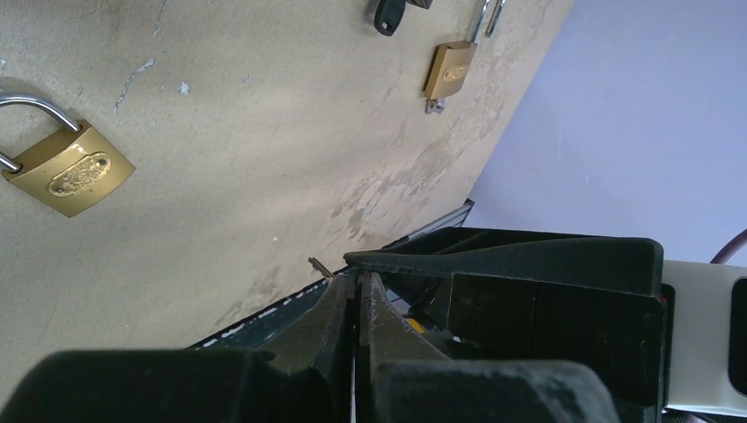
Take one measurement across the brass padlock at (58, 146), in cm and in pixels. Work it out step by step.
Actual size ≈ 3.6 cm
Opposite edges: (30, 194), (74, 120)
Size in the image = √((74 − 30)² + (194 − 120)²) = 86 px
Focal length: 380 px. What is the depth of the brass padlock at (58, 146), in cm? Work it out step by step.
Depth = focal length × actual size ÷ size in the image = 380 × 3.6 ÷ 86 = 15.9 cm
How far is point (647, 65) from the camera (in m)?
0.598
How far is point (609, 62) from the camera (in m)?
0.625
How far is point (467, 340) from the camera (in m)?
0.191
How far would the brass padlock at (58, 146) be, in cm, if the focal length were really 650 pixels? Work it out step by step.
Depth = focal length × actual size ÷ size in the image = 650 × 3.6 ÷ 86 = 27.2 cm
